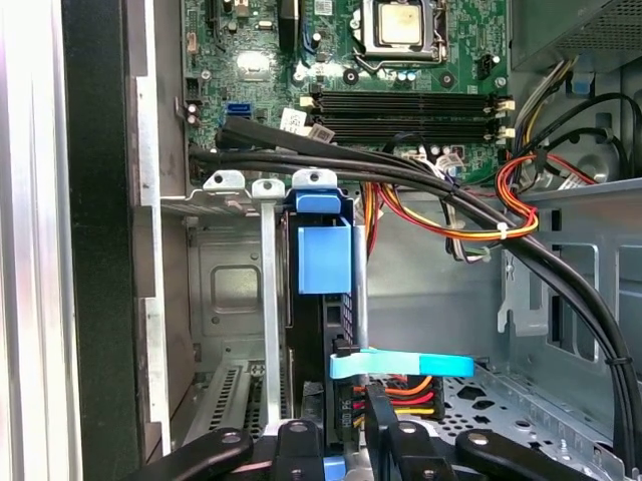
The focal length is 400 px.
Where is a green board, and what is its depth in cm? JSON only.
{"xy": [222, 59], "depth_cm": 28.2}
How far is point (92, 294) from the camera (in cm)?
12.9
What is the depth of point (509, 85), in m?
0.315
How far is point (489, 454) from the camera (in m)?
0.096
